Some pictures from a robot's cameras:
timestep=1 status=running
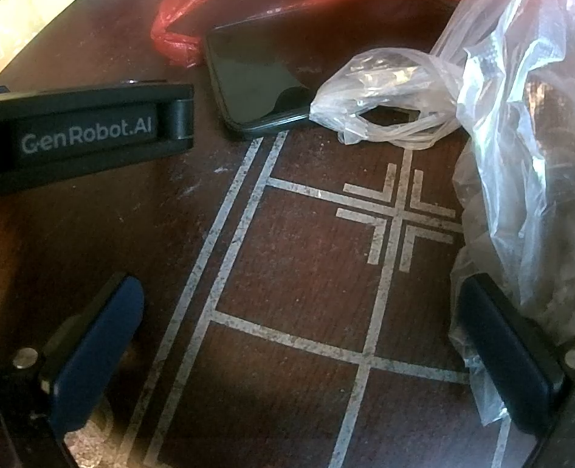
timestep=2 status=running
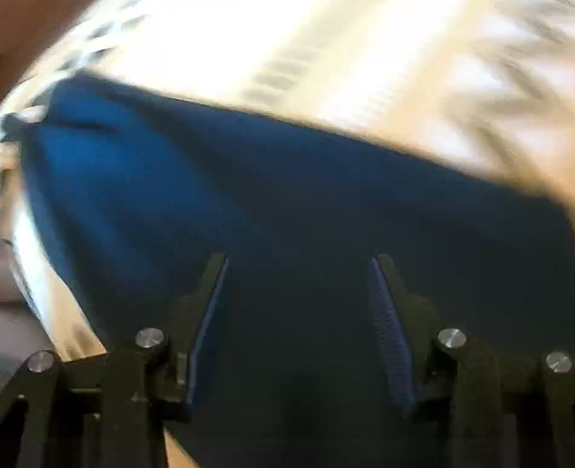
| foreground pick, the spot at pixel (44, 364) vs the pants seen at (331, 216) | The spot at pixel (44, 364). |
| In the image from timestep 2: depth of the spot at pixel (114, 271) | 0.268 m. |
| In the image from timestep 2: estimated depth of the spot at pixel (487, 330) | 0.176 m. |
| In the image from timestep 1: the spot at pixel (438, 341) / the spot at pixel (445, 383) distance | 0.014 m. |
